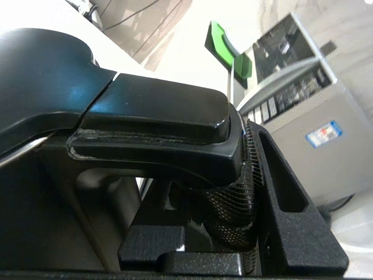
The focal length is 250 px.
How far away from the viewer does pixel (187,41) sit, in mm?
From where the picture was taken, pixel (187,41) is about 810 mm away.
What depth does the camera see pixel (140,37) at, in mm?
From the viewpoint of this photo, pixel (140,37) is 1688 mm away.
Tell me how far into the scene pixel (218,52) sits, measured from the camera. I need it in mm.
From where the picture was taken, pixel (218,52) is about 939 mm away.
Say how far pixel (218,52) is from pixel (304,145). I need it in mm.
From pixel (218,52) to pixel (304,145) it is 535 mm.
